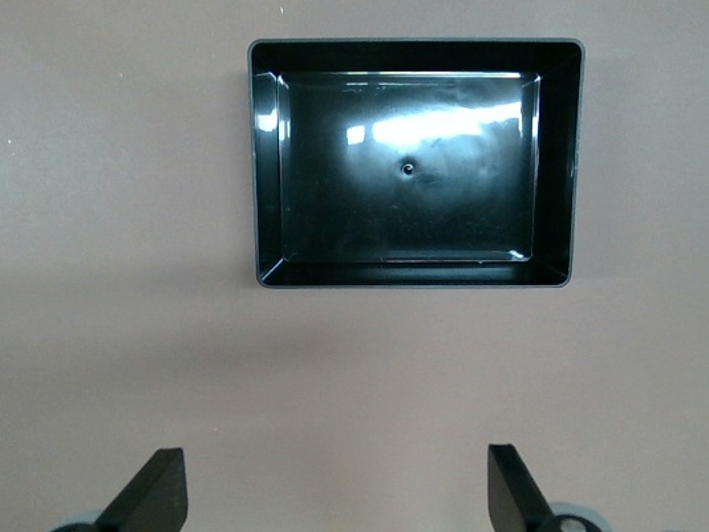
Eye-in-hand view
Operator: So how far is point (181, 16) from point (607, 132), in m? Just the number.
Robot: 0.497
Operator: What's the distance to point (486, 438) from the camera position, in m? Just the number.
Robot: 0.650
Operator: So how far away from us is point (675, 98) in this picture, in m? Just the number.
Robot: 0.567
Operator: Depth estimate for point (181, 16), please. Answer in m. Just the number.
Robot: 0.573
